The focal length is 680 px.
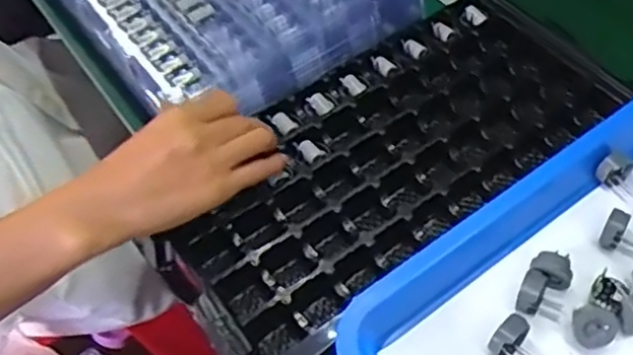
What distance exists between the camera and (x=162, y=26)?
1.909 ft

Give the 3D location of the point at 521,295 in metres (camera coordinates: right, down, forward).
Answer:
(0.132, 0.076, 0.424)

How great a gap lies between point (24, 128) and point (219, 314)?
416 mm

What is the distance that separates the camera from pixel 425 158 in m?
0.506

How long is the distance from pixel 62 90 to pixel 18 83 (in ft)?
0.247

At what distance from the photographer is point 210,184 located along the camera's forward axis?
1.510 feet

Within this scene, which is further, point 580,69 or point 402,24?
point 402,24

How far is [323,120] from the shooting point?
0.544m

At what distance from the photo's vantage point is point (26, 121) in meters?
0.766

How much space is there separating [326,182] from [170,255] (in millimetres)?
117

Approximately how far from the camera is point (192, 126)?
1.530 feet

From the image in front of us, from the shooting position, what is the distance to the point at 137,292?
2.529 ft

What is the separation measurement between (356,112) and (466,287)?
0.170m

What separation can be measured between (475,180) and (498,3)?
194 mm

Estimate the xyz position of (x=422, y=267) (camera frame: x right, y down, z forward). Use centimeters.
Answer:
(7.1, 5.9, 44.5)

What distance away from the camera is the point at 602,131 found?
48.0cm

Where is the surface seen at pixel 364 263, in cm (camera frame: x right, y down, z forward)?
(3.5, 5.8, 47.0)

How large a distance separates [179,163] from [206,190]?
23 mm

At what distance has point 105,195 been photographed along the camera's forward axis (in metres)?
0.449
